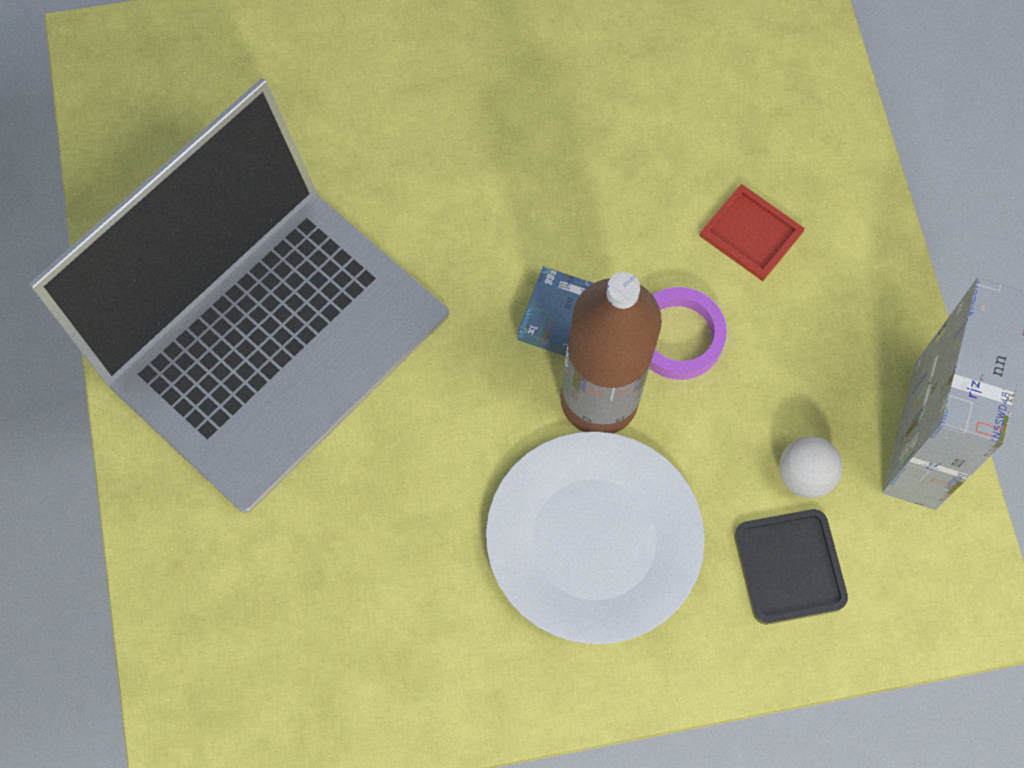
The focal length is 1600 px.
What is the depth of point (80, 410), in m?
2.733
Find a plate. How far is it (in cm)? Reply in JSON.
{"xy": [595, 537], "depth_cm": 172.9}
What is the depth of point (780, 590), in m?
1.714
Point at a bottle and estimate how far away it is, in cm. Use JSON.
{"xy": [609, 353], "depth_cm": 154.9}
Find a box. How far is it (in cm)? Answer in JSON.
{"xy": [959, 396], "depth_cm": 154.1}
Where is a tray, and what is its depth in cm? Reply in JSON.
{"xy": [790, 566], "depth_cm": 172.3}
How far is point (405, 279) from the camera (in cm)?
181.9
